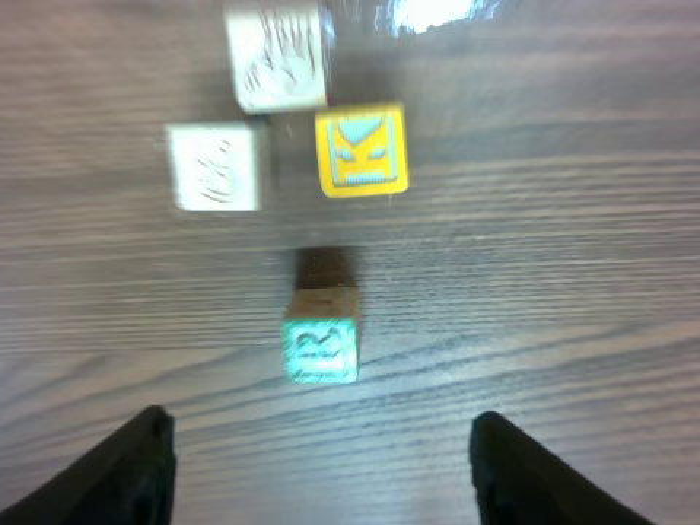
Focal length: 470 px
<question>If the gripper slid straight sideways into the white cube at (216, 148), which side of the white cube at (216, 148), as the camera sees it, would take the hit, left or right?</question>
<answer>right</answer>
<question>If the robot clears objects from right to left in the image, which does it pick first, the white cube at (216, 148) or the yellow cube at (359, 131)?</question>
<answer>the yellow cube</answer>
